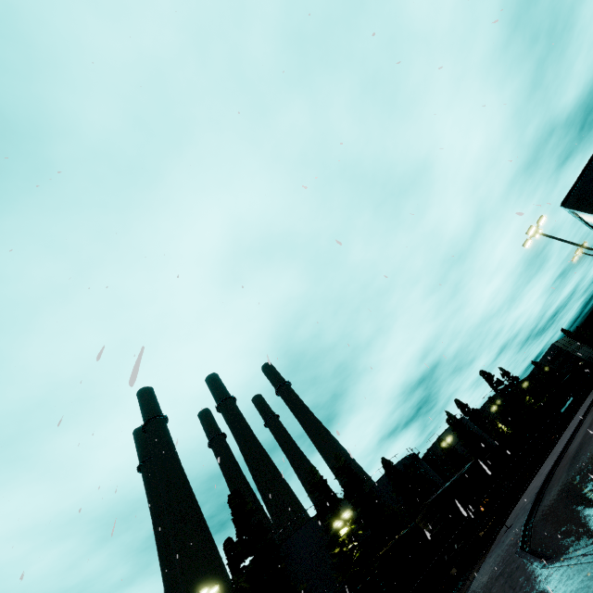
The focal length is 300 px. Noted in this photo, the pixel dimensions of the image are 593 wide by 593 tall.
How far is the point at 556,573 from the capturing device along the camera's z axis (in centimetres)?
922

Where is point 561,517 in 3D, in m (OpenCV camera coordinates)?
(13.09, 10.94, 14.67)

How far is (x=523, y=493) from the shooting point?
32.0 m

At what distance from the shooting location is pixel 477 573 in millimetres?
20844

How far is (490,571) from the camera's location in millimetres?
17672

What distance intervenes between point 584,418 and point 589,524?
1434 inches

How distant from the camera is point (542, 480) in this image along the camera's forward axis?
25.9 m

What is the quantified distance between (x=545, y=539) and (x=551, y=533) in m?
0.48

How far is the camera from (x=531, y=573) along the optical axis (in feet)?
36.8

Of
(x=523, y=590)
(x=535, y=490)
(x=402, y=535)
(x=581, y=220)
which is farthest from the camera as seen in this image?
(x=402, y=535)

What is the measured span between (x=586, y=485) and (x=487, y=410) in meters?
73.4

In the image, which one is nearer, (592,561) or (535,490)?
(592,561)

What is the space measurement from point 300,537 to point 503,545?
24.3 metres

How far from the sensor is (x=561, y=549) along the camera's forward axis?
37.5 feet

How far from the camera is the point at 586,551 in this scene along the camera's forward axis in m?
8.41

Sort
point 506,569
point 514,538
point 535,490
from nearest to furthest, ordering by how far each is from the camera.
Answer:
point 506,569 → point 514,538 → point 535,490

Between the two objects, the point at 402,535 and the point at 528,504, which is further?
the point at 402,535

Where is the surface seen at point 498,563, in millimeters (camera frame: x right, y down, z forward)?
(11831, 15693, 17406)

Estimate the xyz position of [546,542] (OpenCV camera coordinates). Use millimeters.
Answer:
(11587, 11415, 13758)

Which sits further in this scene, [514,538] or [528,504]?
[528,504]

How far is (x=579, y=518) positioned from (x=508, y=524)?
1683 cm

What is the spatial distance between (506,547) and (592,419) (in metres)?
20.4

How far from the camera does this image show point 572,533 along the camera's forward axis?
38.5 feet
